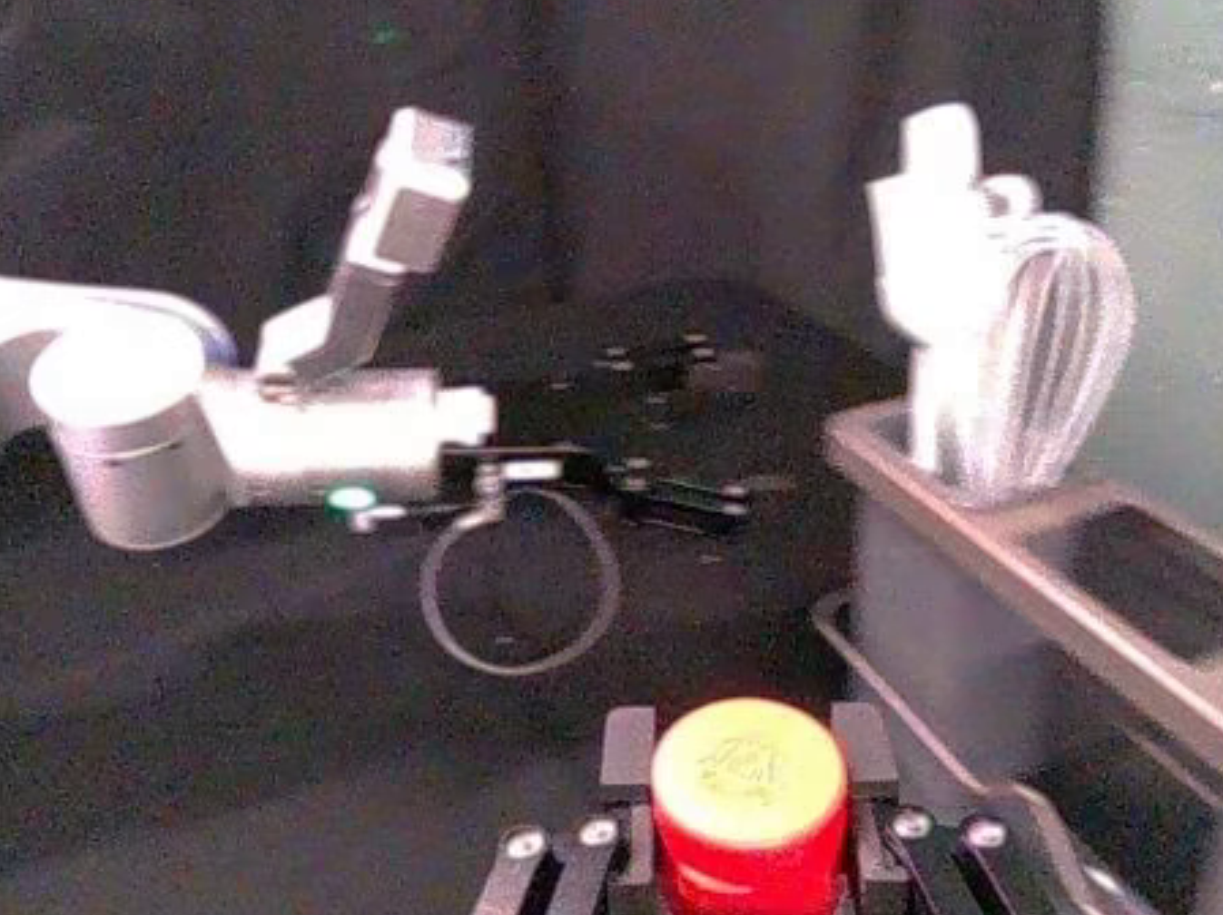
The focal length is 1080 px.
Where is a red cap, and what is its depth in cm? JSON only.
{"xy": [747, 777], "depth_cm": 13.2}
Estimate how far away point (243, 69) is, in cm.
77.1
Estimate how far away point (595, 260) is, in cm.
93.1
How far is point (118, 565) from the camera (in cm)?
57.2
